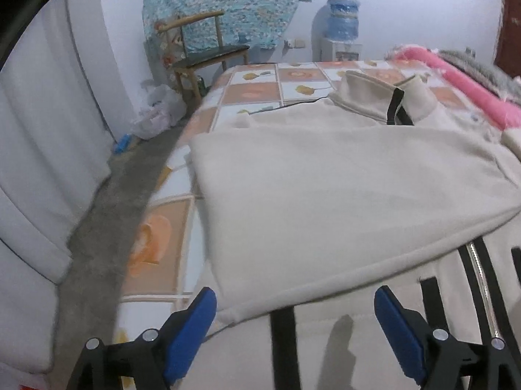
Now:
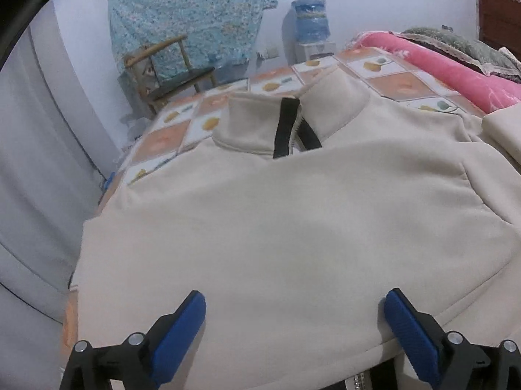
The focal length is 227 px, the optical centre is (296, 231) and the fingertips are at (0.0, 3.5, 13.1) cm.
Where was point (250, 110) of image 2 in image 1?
[371, 88]
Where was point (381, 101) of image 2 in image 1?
[441, 106]
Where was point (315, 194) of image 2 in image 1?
[424, 150]
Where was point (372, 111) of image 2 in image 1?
[438, 111]
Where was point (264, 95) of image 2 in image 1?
[382, 81]
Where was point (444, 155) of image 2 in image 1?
[485, 148]
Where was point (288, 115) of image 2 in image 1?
[396, 99]
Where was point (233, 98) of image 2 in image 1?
[354, 76]
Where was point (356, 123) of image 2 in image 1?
[432, 117]
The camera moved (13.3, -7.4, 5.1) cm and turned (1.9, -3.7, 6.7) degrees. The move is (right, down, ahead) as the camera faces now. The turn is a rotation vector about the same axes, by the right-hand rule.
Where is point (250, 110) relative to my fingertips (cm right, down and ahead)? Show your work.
Same point in image 1: (371, 88)
Lens distortion: too large to triangulate
Estimated depth ≈ 19.3 cm
Right of the camera ≈ -4.4 cm
Down from the camera ≈ -11.6 cm
Offset = (right, down, depth) − fingertips = (-4.4, -11.6, 19.3) − (0.0, 3.5, 13.1) = (-4.4, -15.1, 6.2) cm
Would the fingertips close on that exact spot? no
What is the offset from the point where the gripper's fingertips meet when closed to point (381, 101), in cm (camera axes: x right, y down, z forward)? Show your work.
Same point in image 1: (441, 106)
Lens distortion: too large to triangulate
Estimated depth ≈ 21.0 cm
Right of the camera ≈ 9.5 cm
Down from the camera ≈ -14.5 cm
Offset = (right, down, depth) − fingertips = (9.5, -14.5, 21.0) − (0.0, 3.5, 13.1) = (9.5, -18.0, 7.9) cm
Would the fingertips close on that exact spot? no
